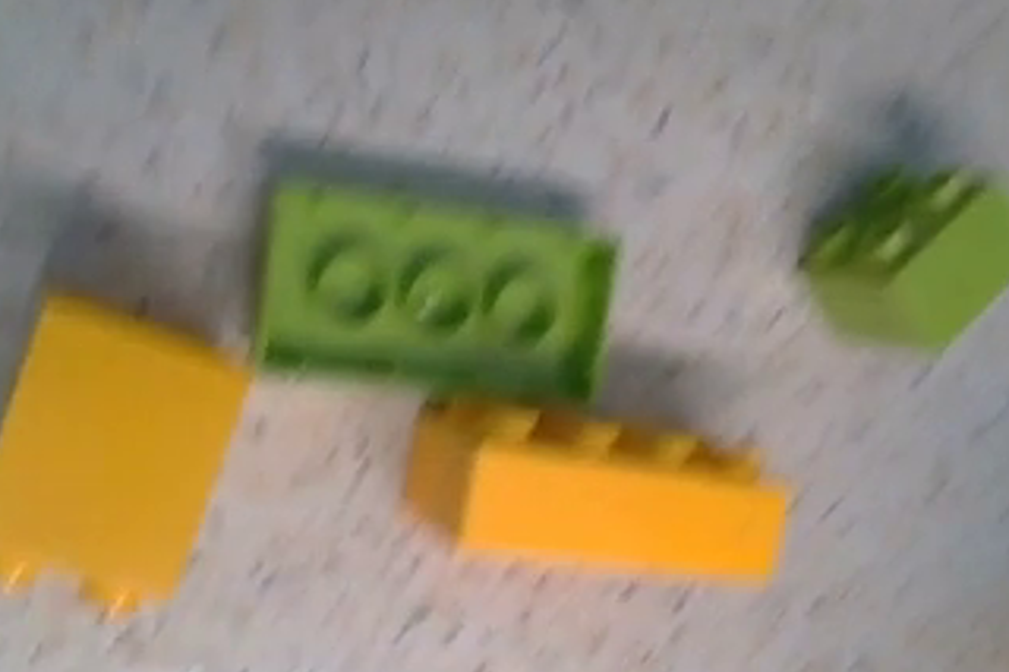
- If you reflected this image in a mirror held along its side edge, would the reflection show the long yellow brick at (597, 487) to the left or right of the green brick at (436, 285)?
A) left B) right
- A) left
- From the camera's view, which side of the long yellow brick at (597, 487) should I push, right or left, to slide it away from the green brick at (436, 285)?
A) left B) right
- A) left
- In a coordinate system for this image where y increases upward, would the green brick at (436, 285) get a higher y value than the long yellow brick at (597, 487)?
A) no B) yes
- B) yes
